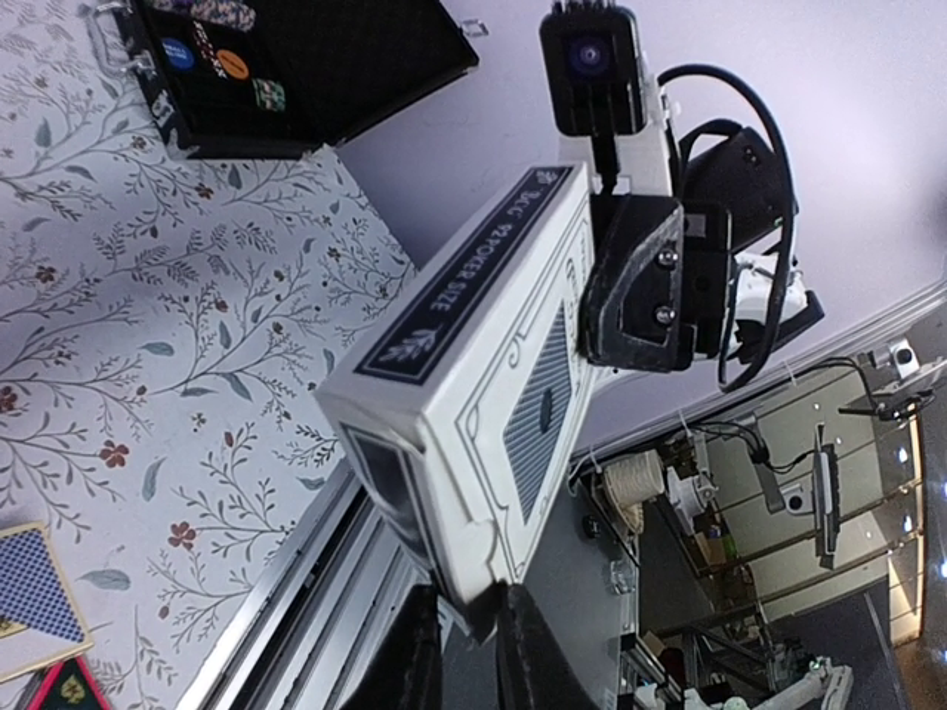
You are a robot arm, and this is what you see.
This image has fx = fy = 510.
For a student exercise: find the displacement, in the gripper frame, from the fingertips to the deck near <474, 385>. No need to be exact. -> Right by 0 inches, then up by 2 inches, then back by 0 inches.
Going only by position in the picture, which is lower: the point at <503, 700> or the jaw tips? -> The point at <503, 700>.
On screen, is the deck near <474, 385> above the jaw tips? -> Yes.
